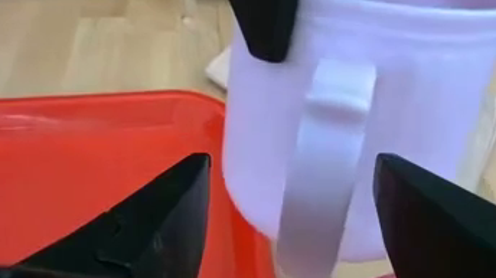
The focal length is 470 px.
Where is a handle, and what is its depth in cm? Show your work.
Position in the image: (339, 97)
Edge pixels: (289, 163), (356, 177)
Apparent span = sqrt((356 - 289)**2 + (177 - 163)**2) = 68 px
Real span ~ 1.5 cm
Depth = focal length * real span / apparent span = 470 * 1.5 / 68 = 10.4 cm
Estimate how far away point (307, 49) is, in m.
0.12
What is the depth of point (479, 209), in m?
0.08
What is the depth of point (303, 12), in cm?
12.2
